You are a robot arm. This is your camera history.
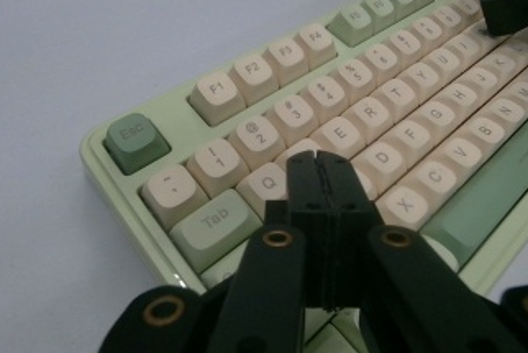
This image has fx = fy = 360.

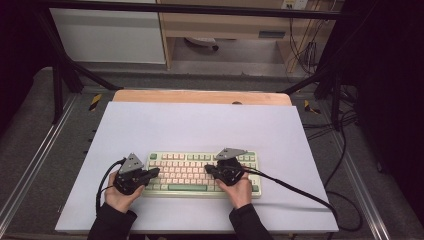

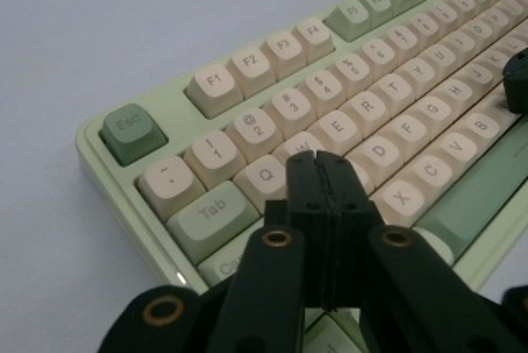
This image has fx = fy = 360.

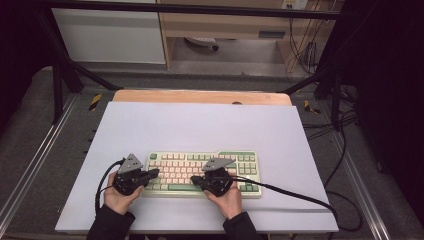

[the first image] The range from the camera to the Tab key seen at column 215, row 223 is 4.7 in.
